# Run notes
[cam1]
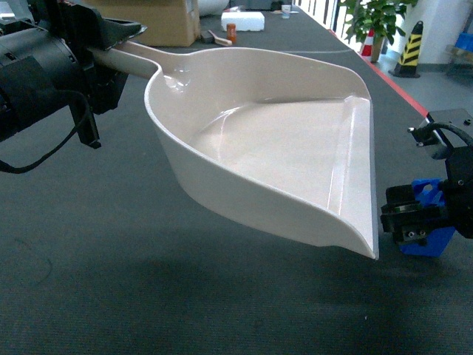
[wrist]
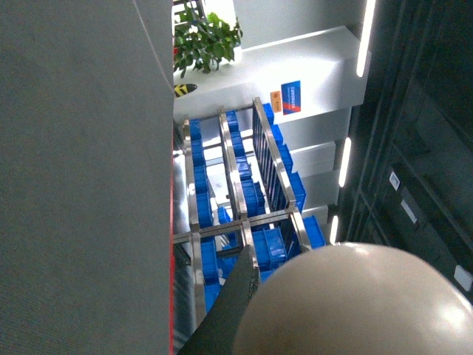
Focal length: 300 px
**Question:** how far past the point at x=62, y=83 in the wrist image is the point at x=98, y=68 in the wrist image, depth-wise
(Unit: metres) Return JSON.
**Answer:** {"answer_m": 0.128}

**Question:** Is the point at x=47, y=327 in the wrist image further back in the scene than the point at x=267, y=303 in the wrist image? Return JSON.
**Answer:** {"answer": true}

